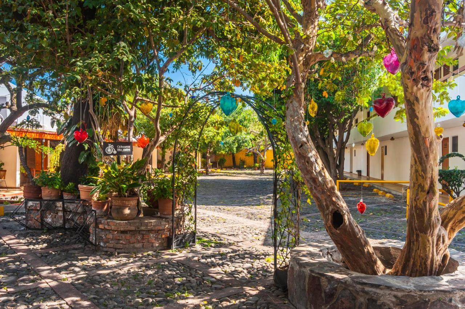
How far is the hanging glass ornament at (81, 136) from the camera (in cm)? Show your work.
Opposite edges: (75, 130), (85, 141)
Real size ~ 27.2 cm
Size in pixels = sqrt((85 - 75)**2 + (141 - 130)**2) = 15 px
Focal length ~ 360 px
Distance from the camera = focal length * real size / size in pixels = 360 * 27.2 / 15 = 652.8 cm
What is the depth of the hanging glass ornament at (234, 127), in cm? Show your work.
Opposite edges: (231, 120), (238, 133)
Real size ~ 21.5 cm
Size in pixels = sqrt((238 - 231)**2 + (133 - 120)**2) = 15 px
Distance from the camera = focal length * real size / size in pixels = 360 * 21.5 / 15 = 516.0 cm
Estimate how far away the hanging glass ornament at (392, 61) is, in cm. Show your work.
Opposite edges: (387, 54), (397, 72)
Real size ~ 23.6 cm
Size in pixels = sqrt((397 - 387)**2 + (72 - 54)**2) = 21 px
Distance from the camera = focal length * real size / size in pixels = 360 * 23.6 / 21 = 404.6 cm
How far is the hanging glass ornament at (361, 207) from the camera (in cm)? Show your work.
Opposite edges: (361, 199), (361, 214)
Real size ~ 21.9 cm
Size in pixels = 214 - 199 = 15 px
Distance from the camera = focal length * real size / size in pixels = 360 * 21.9 / 15 = 525.6 cm
